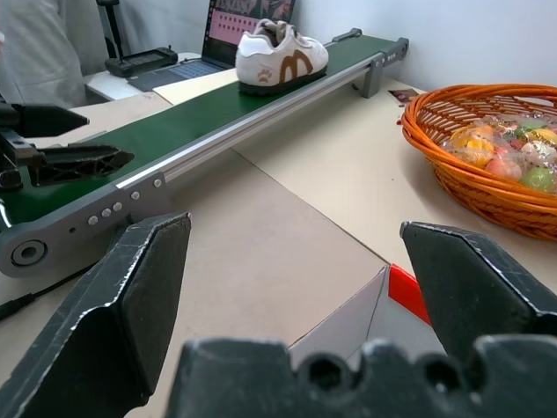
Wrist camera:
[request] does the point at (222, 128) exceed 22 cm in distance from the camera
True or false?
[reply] True
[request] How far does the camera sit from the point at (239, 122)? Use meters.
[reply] 0.370 m
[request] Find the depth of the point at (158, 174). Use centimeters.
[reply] 29.5 cm
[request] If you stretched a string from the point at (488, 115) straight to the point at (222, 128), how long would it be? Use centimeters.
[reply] 36.1 cm
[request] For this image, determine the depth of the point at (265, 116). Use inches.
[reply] 15.5 in
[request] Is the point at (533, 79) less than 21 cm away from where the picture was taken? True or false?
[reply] False
